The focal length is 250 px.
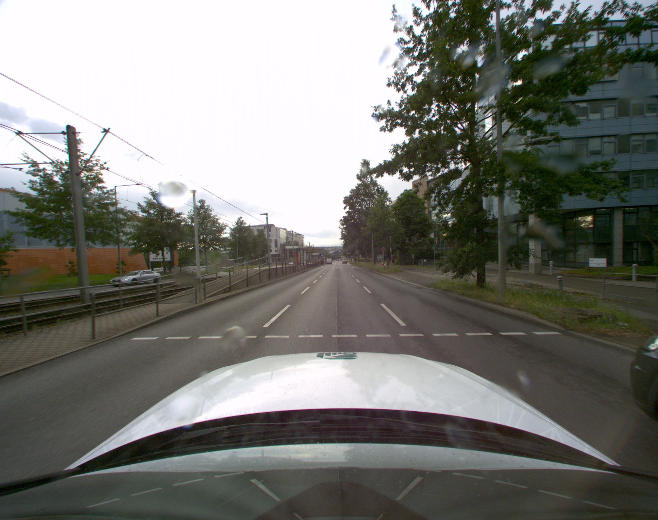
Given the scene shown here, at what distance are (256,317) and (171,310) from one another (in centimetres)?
289

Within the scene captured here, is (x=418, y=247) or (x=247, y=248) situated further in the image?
(x=247, y=248)

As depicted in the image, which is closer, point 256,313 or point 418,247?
point 256,313

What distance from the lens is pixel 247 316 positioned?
7.01 meters

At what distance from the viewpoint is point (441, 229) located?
11.6m

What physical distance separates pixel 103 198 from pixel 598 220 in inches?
2115

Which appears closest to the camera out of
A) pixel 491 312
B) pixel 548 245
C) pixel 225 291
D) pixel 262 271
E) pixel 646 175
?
pixel 491 312

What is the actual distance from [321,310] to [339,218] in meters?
34.9

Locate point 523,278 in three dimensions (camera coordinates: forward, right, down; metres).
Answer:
(20.76, 16.04, 1.63)

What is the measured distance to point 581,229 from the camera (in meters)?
25.7

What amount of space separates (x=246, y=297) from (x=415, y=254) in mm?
35421

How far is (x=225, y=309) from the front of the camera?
8.01 metres

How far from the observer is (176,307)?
8.12m

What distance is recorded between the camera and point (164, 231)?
33881 millimetres

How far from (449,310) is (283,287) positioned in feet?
32.5

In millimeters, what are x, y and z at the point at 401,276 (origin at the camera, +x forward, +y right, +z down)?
(21582, 5956, 1569)

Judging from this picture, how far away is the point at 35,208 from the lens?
875 inches

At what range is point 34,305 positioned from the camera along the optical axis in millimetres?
10871

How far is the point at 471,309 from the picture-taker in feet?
24.3

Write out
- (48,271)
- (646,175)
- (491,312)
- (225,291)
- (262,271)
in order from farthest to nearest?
(48,271) > (646,175) > (262,271) > (225,291) > (491,312)

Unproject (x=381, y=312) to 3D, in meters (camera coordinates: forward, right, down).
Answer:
(7.30, 1.41, 1.57)

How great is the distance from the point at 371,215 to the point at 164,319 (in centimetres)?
3502
